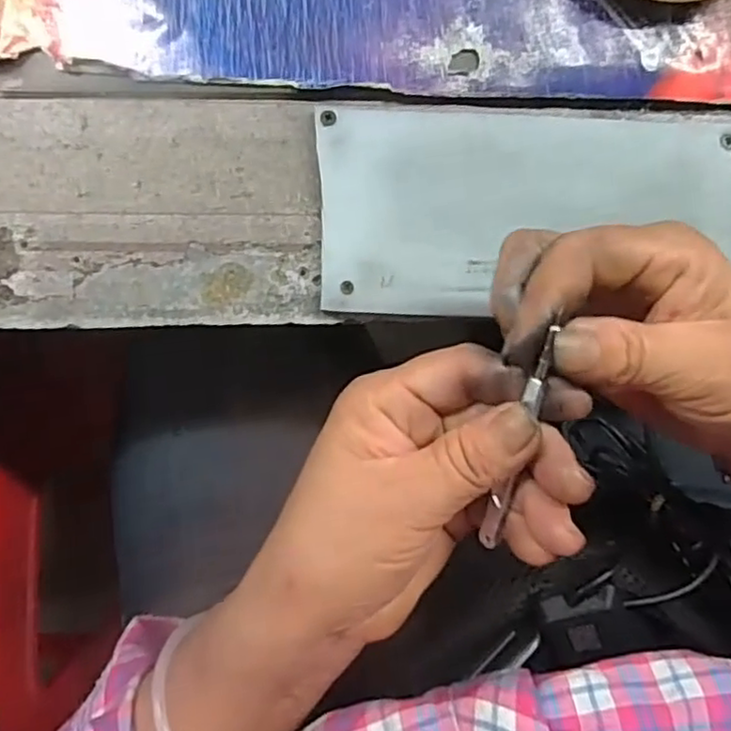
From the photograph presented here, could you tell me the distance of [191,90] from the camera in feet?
0.935

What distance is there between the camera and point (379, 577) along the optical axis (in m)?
0.229

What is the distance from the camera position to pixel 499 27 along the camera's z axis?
29.5 cm

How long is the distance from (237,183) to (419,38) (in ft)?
0.359

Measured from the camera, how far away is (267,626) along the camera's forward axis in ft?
0.789

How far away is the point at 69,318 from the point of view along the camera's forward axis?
0.292 m

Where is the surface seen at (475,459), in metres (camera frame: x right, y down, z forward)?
(0.037, 0.029, 0.227)

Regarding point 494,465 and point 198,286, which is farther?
point 198,286

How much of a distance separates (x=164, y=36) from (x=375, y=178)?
11.6 centimetres

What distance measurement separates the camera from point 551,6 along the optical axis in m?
0.297

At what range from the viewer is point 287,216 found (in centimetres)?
29.8

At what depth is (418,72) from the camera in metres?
0.293

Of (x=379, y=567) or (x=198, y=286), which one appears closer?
(x=379, y=567)

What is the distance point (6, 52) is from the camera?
0.273 meters

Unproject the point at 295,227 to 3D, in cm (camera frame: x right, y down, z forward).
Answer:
(-3.2, -6.5, 29.9)

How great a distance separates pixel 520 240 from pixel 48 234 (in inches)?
8.01

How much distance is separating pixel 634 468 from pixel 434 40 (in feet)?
0.823

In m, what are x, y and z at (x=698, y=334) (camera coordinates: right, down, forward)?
(0.108, -0.012, 0.218)

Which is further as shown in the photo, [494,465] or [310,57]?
[310,57]

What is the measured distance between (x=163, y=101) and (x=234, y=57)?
0.125 ft

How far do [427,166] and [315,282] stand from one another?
0.073 metres
